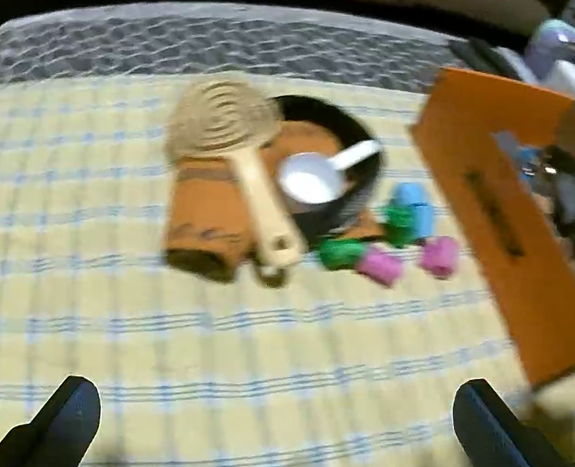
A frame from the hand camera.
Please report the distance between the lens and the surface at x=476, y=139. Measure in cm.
about 34.0 cm

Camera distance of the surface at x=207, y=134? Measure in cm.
about 31.9 cm

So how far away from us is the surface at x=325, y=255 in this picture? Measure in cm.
about 30.4 cm

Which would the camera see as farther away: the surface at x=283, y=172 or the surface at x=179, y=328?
the surface at x=283, y=172

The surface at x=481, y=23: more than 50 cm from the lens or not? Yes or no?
yes

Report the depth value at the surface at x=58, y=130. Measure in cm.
about 34.2 cm

